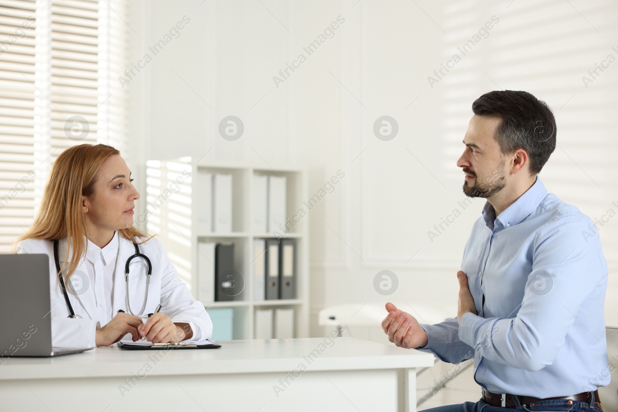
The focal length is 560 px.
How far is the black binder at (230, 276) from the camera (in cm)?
372.5
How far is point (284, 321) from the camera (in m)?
3.955
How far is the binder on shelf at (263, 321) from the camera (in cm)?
386.7
